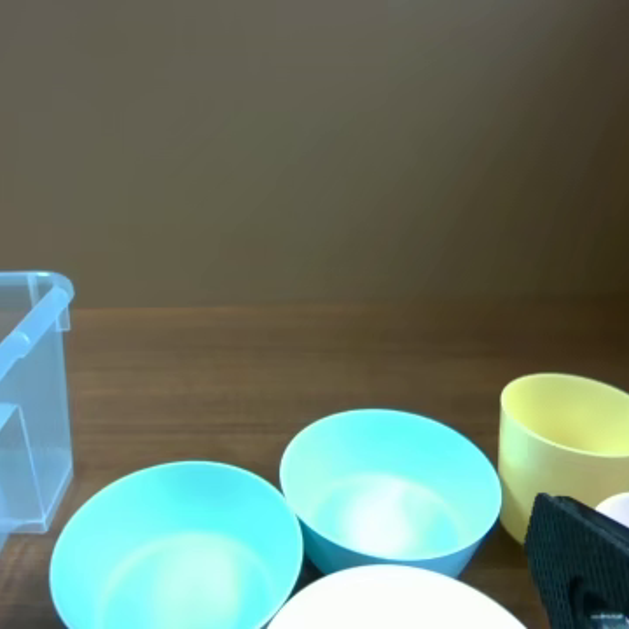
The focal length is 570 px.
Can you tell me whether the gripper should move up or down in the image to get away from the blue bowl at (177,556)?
Up.
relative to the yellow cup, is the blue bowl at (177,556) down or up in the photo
Down.
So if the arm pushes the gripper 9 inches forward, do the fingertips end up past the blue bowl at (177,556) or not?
Yes.
